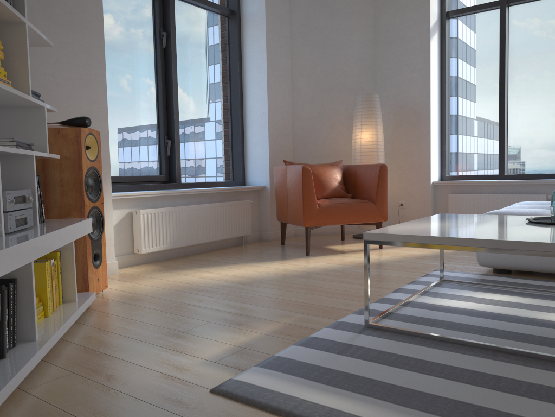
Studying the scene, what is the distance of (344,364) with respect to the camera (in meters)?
1.77

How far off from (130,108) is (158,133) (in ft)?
1.17

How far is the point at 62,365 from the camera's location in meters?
1.85

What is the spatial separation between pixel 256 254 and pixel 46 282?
2310 millimetres

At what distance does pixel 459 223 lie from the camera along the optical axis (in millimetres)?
2432

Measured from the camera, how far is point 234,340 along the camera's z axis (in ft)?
6.87

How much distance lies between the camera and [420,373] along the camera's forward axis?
1670 mm

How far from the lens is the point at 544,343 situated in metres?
1.93

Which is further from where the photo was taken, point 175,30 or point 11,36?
point 175,30

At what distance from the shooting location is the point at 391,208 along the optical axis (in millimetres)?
5580

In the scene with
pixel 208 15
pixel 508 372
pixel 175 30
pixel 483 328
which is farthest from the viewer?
pixel 208 15

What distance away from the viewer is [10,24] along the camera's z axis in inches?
86.1

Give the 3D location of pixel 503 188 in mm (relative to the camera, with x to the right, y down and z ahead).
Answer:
(2348, -211, 4987)

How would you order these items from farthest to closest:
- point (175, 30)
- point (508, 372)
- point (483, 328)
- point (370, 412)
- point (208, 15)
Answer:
point (208, 15) → point (175, 30) → point (483, 328) → point (508, 372) → point (370, 412)

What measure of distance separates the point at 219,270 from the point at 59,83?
1718mm

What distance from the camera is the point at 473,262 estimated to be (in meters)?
3.73

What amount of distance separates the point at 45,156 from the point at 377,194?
2.89 meters

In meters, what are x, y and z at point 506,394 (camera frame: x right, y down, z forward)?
(0.71, 0.58, 1.50)

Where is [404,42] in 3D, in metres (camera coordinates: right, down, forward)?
(1.41, -1.84, 5.35)

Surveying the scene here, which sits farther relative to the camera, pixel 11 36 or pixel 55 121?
pixel 55 121

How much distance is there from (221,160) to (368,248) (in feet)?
10.8

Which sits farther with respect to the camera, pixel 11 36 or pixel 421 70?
pixel 421 70

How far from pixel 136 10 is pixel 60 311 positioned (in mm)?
3004
